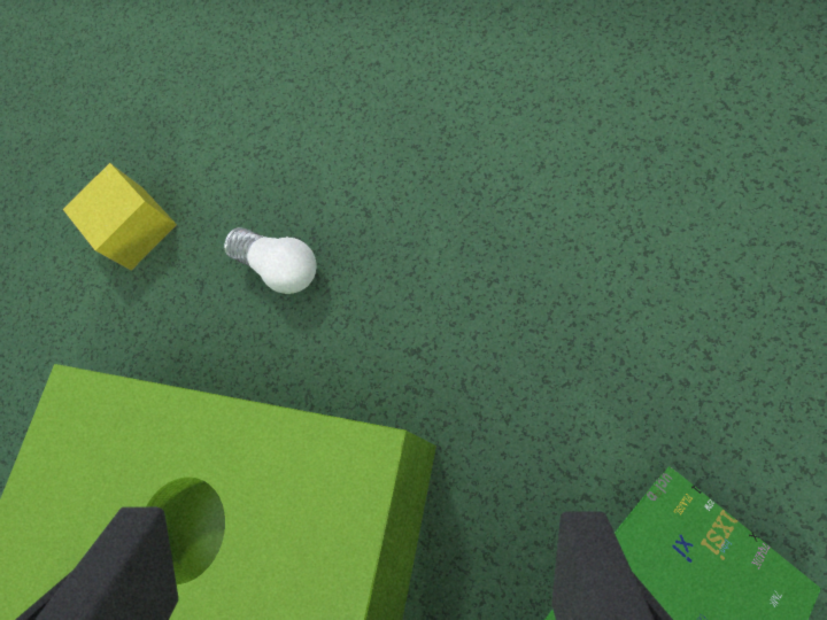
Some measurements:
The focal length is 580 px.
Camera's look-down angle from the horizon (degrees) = 64 degrees
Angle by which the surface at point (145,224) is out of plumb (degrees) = 0 degrees
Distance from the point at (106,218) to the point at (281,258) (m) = 0.113 m
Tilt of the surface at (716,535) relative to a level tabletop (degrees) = 37 degrees
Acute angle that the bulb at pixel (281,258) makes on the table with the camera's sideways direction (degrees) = 29 degrees
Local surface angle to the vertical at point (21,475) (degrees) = 90 degrees
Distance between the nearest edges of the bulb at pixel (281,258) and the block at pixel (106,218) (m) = 0.055 m
